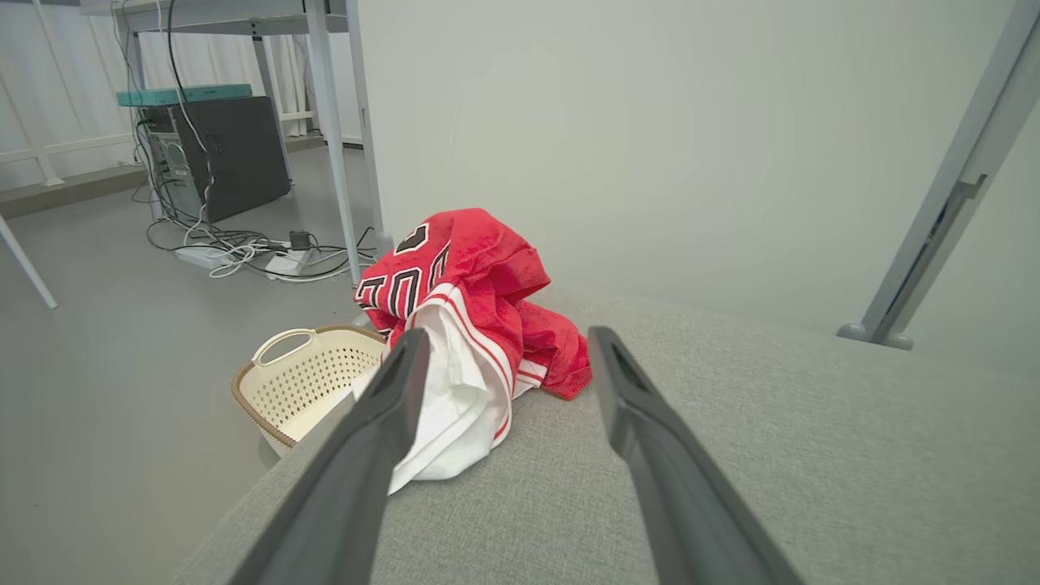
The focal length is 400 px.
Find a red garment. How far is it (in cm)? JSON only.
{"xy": [464, 262], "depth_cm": 25.9}
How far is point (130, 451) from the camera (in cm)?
71.5
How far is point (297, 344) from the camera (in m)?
0.85
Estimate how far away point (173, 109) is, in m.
1.28
